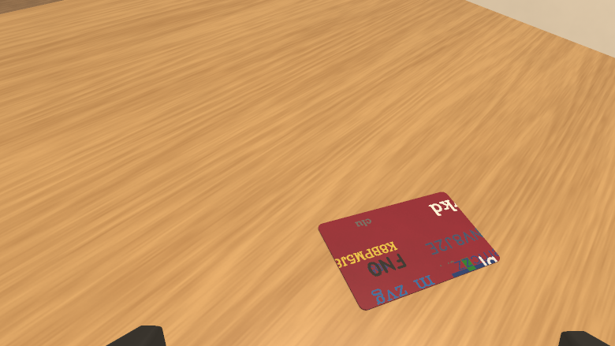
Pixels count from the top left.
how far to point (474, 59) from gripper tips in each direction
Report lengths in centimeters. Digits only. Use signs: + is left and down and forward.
[-11.1, -3.8, 33.5]
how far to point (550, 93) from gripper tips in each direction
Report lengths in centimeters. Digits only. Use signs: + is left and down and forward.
[-17.1, -1.3, 29.8]
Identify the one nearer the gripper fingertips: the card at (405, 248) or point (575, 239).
card at (405, 248)
